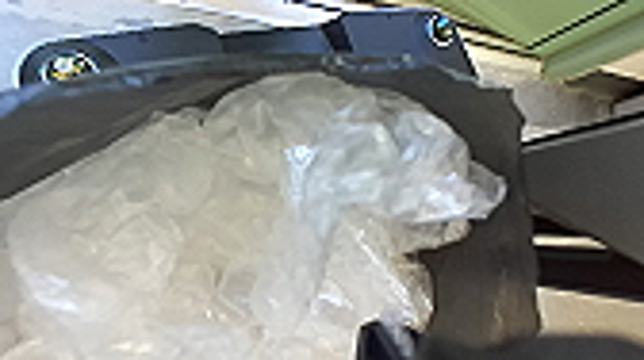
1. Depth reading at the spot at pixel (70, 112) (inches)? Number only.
6.3
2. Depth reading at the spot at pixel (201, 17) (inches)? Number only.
28.9
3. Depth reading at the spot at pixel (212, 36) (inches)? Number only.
18.2
